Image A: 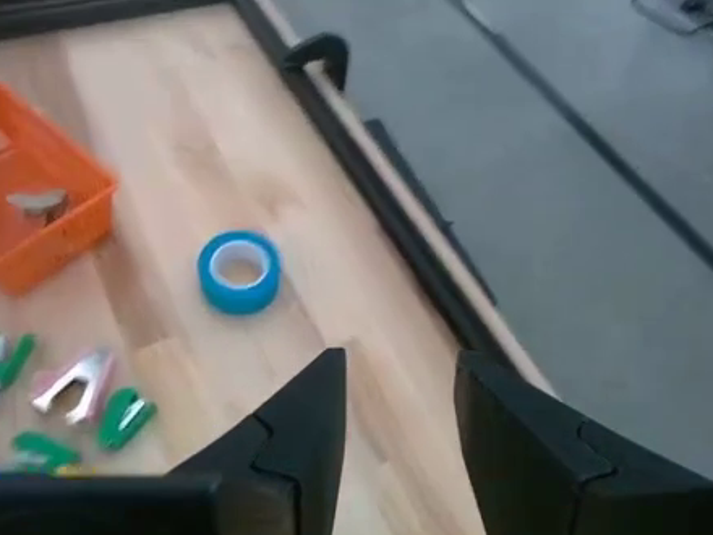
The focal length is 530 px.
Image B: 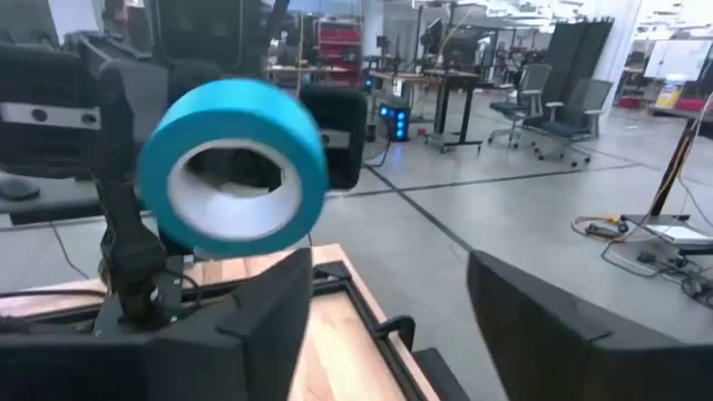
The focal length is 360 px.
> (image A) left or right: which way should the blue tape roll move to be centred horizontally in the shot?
right
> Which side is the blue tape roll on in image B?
left
